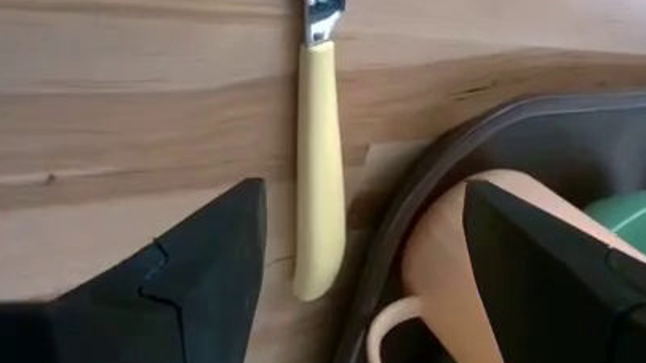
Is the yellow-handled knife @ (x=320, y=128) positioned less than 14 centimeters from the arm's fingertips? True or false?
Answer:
true
